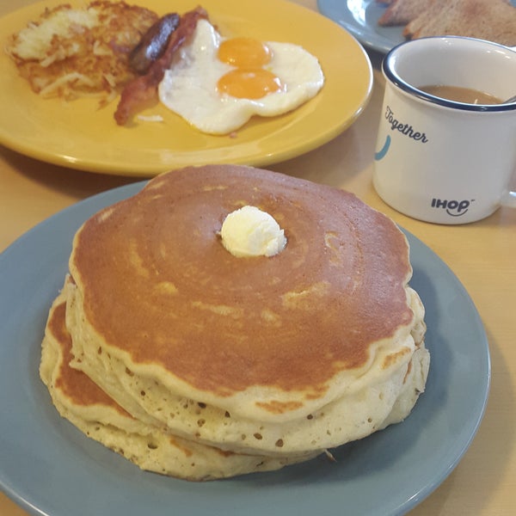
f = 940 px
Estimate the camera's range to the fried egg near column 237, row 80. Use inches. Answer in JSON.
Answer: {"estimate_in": 23.8}
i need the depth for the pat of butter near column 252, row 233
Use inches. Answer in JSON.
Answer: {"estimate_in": 15.8}
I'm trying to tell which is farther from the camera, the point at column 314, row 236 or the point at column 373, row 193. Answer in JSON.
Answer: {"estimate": "point at column 373, row 193"}
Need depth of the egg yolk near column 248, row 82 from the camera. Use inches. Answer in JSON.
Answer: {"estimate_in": 23.7}
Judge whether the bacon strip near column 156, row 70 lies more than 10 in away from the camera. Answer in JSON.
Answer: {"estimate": true}
